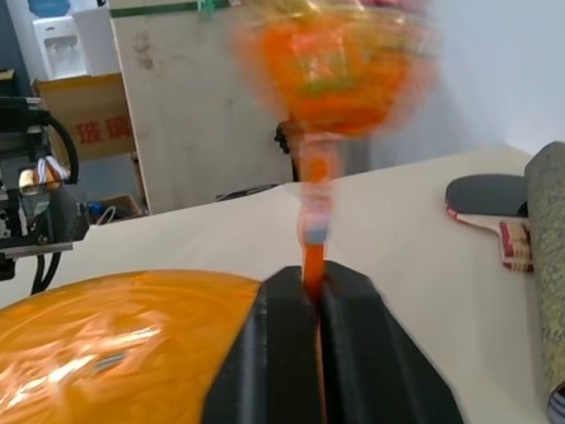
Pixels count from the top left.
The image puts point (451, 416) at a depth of 6 cm.
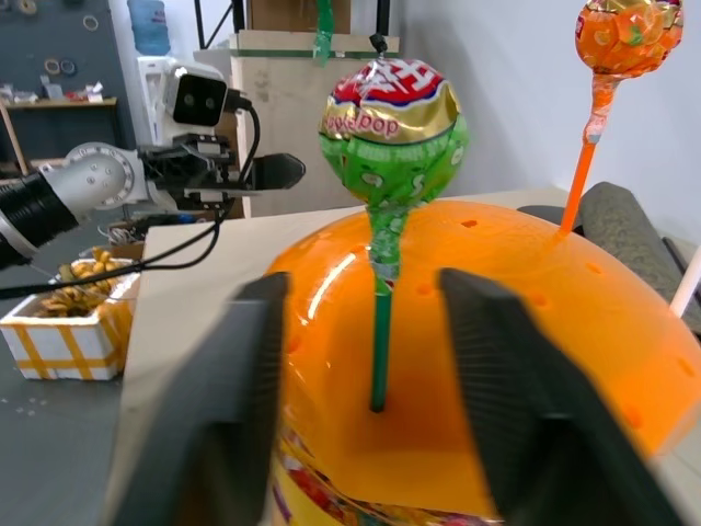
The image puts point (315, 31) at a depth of 100 cm.
